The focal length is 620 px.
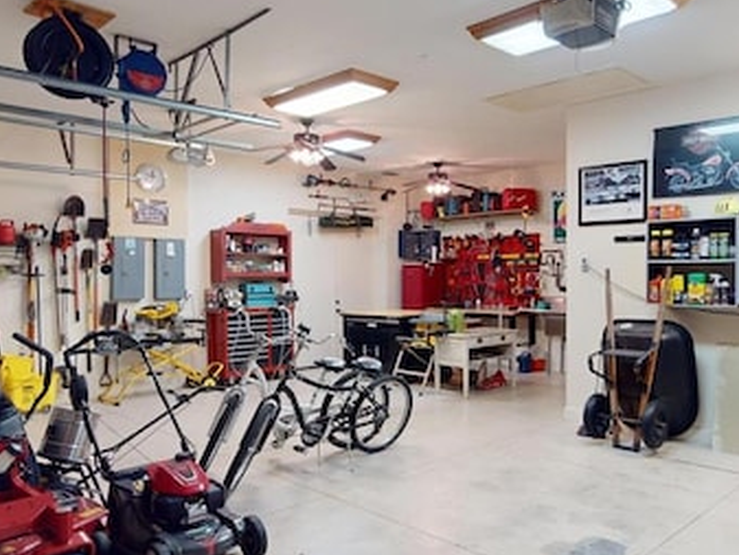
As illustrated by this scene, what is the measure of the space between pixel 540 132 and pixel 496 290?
9.46 feet

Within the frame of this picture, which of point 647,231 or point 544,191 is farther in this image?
point 544,191

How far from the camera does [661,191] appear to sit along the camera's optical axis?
5.53 m

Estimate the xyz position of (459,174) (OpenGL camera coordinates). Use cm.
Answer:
(136, 163, -1017)

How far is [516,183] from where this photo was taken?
9813mm

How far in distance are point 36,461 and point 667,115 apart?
17.6ft

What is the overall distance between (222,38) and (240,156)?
169 inches

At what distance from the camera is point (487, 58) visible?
4752 millimetres

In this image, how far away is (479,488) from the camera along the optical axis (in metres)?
4.09

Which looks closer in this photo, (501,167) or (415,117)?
(415,117)

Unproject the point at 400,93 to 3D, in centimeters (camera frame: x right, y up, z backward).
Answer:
(23, 162, -559)

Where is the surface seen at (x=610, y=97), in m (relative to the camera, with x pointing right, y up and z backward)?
(2.08, 1.57, -5.82)

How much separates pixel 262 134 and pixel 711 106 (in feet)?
14.0

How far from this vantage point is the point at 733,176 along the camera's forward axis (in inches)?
205

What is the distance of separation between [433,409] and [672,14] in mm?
3955

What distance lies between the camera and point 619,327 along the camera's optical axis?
5.41 m

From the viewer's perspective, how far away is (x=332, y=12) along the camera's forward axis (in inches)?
151

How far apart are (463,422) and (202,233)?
410 cm

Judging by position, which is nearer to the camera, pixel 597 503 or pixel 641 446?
pixel 597 503

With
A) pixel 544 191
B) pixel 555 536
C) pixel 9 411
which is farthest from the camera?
pixel 544 191

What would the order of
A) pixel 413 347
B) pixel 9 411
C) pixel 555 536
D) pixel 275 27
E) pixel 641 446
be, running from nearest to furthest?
pixel 9 411 < pixel 555 536 < pixel 275 27 < pixel 641 446 < pixel 413 347

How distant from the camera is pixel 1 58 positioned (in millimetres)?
4227

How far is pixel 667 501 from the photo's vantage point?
157 inches
